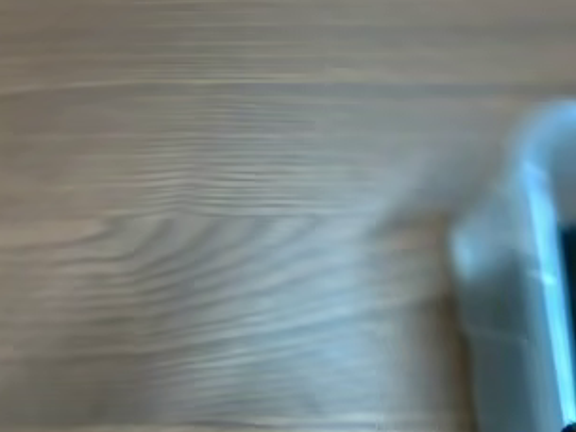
the surface at (180, 314) depth from viewpoint: 14.4 in
estimated depth of the surface at (308, 191): 15.4 in
viewer distance to the surface at (516, 238): 10.2 in
lens-to-surface at (337, 40) distance: 16.4 in
depth of the surface at (218, 166): 15.3 in
straight-line distance the surface at (218, 166) to the surface at (414, 317): 6.0 in
